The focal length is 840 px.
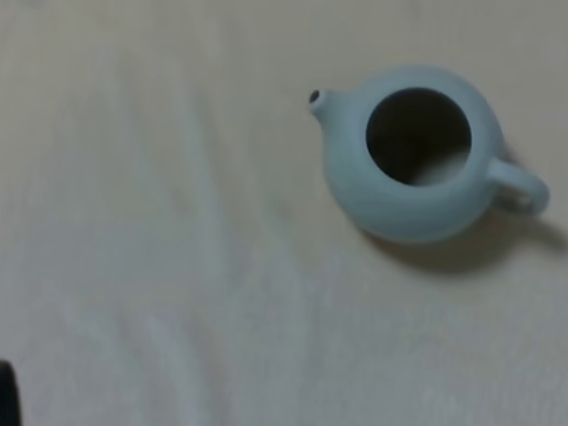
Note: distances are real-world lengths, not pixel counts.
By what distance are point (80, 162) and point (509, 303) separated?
23.3 centimetres

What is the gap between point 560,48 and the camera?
1.486 feet

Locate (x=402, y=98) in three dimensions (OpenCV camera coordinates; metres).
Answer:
(0.056, -0.054, 0.394)

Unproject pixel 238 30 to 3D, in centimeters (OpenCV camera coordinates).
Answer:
(-2.5, -10.0, 46.0)

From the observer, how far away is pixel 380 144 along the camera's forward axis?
0.422 meters

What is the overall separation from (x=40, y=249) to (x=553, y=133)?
0.274 meters

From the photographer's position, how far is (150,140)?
446 millimetres

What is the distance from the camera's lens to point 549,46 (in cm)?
45.4

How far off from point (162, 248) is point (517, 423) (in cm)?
19.7

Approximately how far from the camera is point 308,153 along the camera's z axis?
44.3cm

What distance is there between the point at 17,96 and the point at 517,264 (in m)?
0.277

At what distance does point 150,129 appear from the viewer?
0.448m

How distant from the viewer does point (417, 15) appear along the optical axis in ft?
1.507

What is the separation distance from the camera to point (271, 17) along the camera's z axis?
46.1 cm

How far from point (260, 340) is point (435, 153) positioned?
13.0 cm

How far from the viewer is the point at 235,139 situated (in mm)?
446

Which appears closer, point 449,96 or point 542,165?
point 449,96

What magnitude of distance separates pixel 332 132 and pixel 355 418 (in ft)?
0.461

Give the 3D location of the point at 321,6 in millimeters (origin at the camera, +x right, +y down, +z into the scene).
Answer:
(21, -115, 462)

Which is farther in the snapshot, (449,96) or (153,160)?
(153,160)
